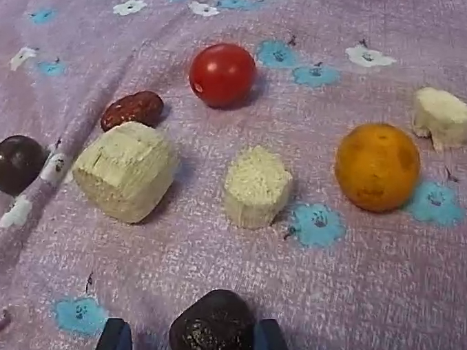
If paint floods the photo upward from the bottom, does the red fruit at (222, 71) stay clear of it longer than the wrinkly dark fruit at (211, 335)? yes
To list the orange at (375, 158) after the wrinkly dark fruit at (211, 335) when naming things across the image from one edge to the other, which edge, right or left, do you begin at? left
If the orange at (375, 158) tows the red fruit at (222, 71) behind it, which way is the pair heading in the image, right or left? right
